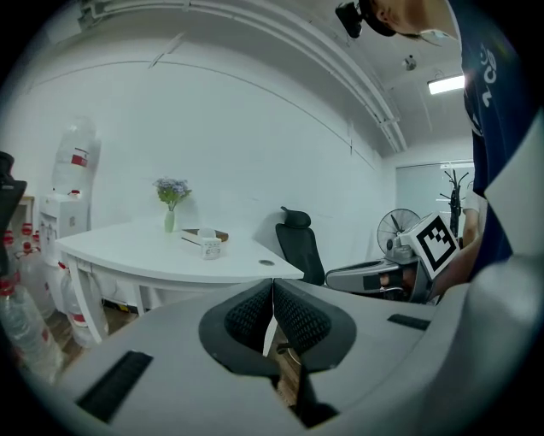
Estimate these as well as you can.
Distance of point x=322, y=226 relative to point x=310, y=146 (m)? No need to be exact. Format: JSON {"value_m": 0.9}
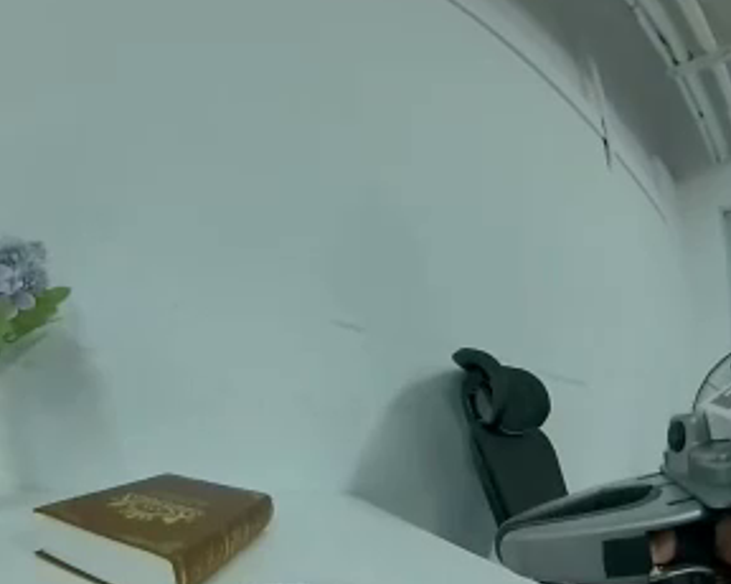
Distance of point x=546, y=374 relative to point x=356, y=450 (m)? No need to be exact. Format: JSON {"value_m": 0.7}
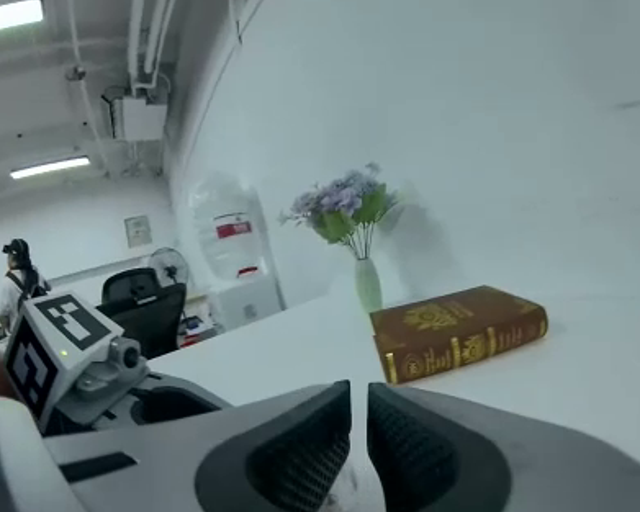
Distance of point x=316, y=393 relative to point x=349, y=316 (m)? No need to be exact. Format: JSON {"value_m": 0.5}
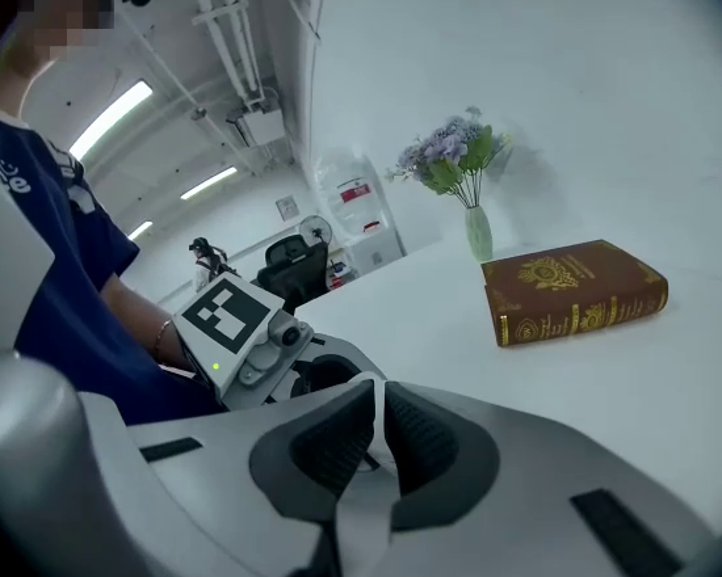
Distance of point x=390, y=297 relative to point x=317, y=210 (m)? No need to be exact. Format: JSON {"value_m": 5.3}
